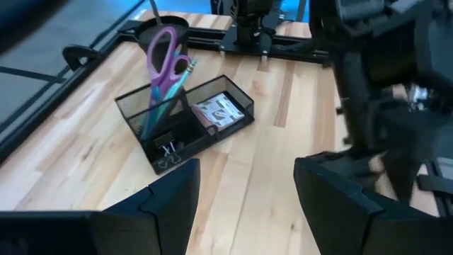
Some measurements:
> Are the gripper fingertips closer than 80cm to the white packet @ [219, 112]? Return JSON.
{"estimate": true}
> Report the horizontal and vertical correction that brings the gripper in line with the teal pen @ [181, 82]. Report lengths in cm. Return JSON. Positive means left and down.
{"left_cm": 8.4, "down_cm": -0.2}
> How far must I push the gripper forward so the fingertips line up with the teal pen @ [181, 82]? Report lengths in cm. Return JSON.
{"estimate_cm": 26.5}
